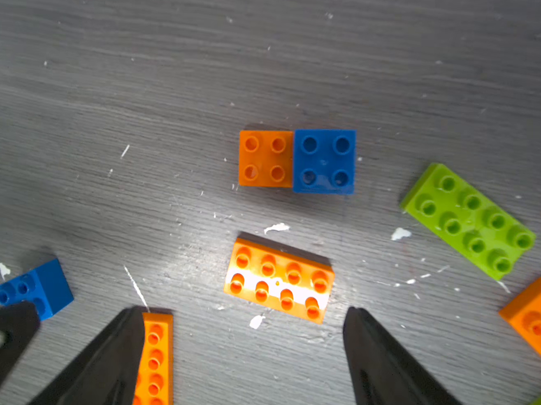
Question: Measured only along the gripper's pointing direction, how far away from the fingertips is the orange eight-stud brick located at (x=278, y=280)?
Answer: roughly 5.9cm

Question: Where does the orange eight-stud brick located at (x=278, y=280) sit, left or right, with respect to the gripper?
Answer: right

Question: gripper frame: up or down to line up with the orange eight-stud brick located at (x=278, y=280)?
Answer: down

